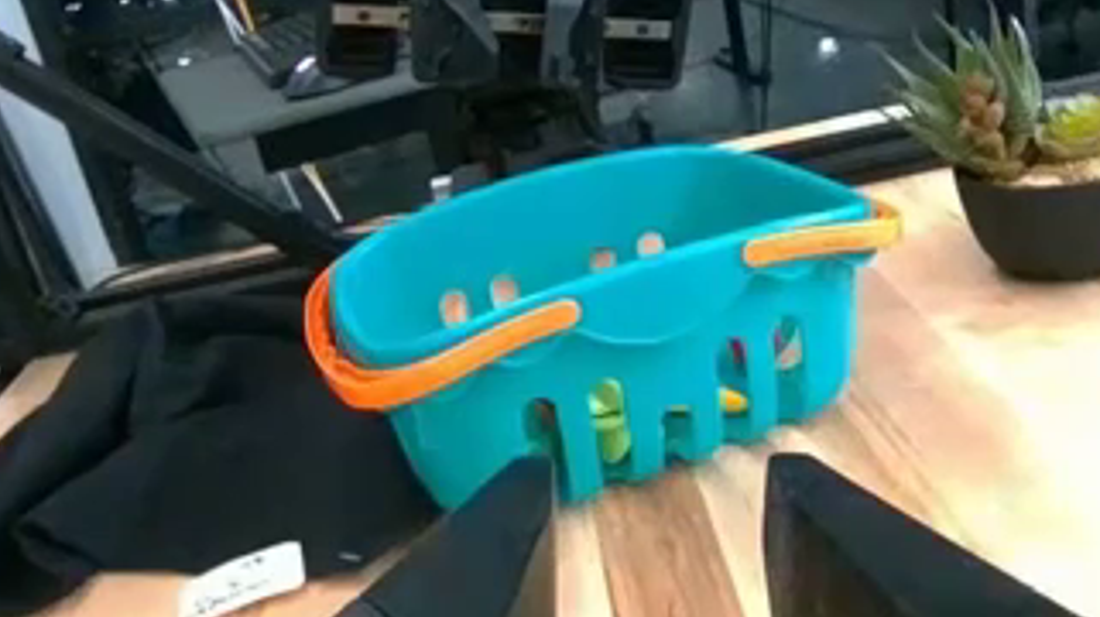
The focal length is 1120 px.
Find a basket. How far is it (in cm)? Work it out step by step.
Location: (591, 320)
Edges: (348, 401), (897, 228)
Span in the image = sqrt((897 - 348)**2 + (401 - 228)**2) = 576 px
Real span ~ 21.7 cm
Distance = focal length * real span / span in the image = 1120 * 21.7 / 576 = 42.2 cm
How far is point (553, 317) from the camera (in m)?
0.389
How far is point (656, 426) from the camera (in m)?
0.437
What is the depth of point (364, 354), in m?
0.403
